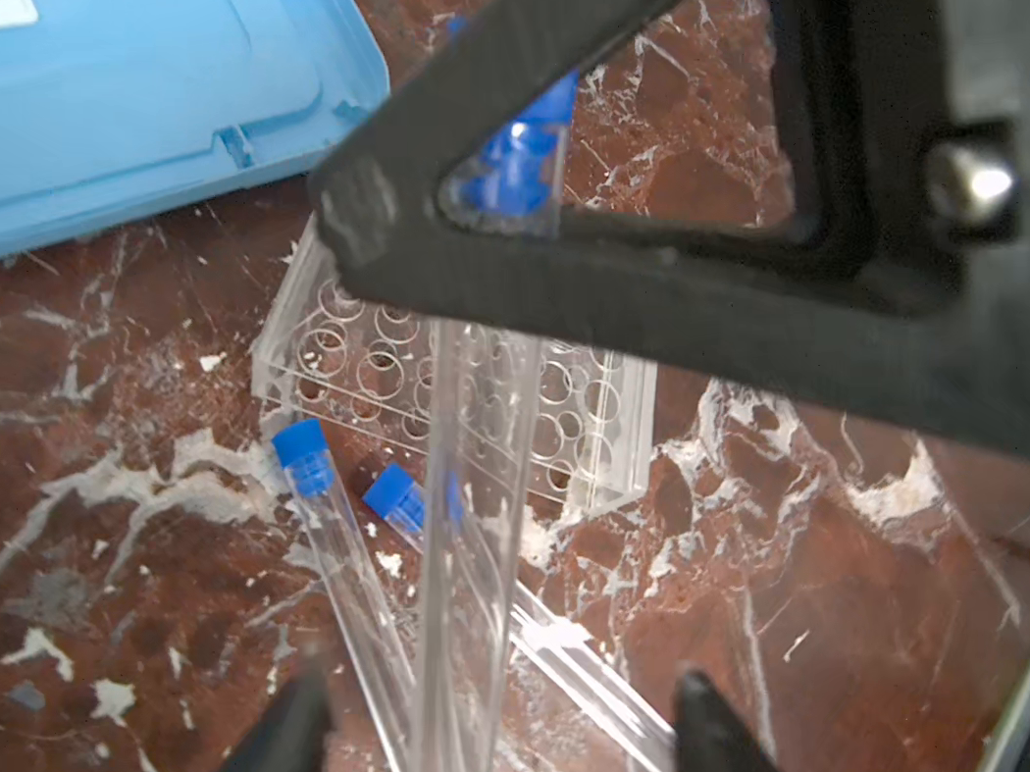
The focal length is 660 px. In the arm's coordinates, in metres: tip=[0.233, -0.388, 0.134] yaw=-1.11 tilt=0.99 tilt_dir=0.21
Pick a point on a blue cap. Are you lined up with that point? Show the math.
Blue cap: pixel (301, 445)
Spot straight below the gripper: (345, 712)
Error right in the image ≈ -0.023 m
Error up in the image ≈ 0.070 m
Image right, in the arm's axes = (cos(yaw), sin(yaw)) = (cos(-1.11), sin(-1.11)) = (0.445, -0.896)
Image up, in the arm's axes = (-sin(yaw), cos(yaw)) = (0.896, 0.445)
Move = error right × image right + error up × image up = -0.023 × (0.445, -0.896) + 0.070 × (0.896, 0.445) = (0.052, 0.052) m
Target = tip + move = (0.233, -0.388) + (0.052, 0.052) = (0.285, -0.336) m
Length of the move = √(0.052² + 0.052²) = 0.074 m
Lined up (within 0.02 m)? 0.074 ≥ 0.02, so no
